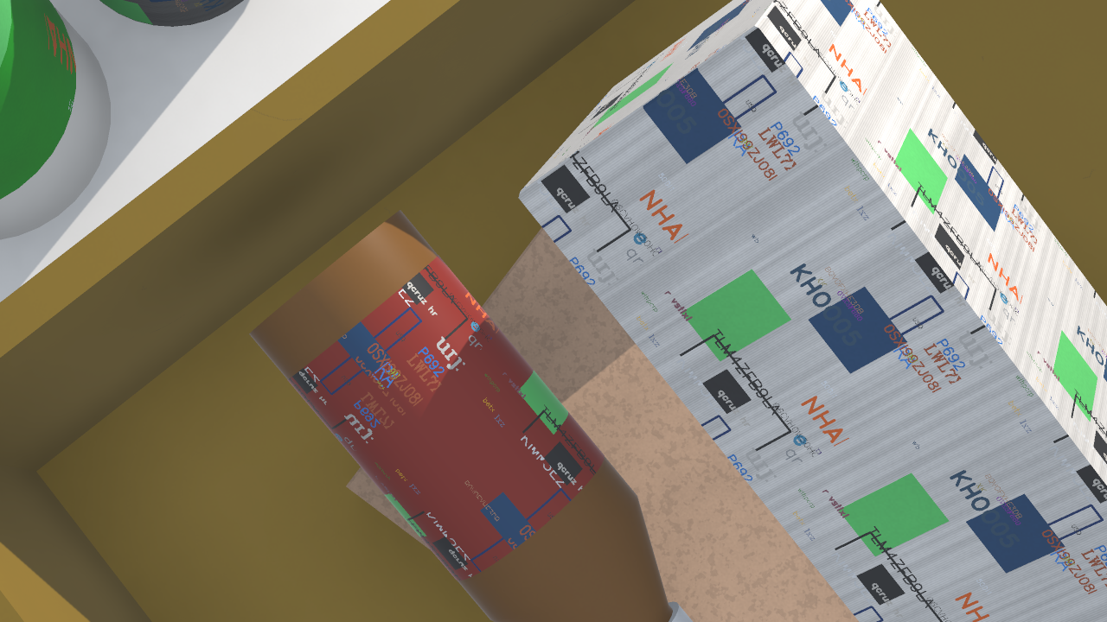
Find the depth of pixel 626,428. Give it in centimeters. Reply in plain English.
49.1 cm or so.
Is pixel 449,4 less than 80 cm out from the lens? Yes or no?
yes
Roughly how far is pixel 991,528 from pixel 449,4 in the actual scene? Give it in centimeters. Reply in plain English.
I'd say 17.2 cm.
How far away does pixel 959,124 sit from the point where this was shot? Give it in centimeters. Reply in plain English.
Around 41.4 cm.
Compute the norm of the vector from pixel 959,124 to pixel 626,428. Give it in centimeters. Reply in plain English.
About 13.1 cm apart.
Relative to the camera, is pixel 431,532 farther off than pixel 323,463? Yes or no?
no
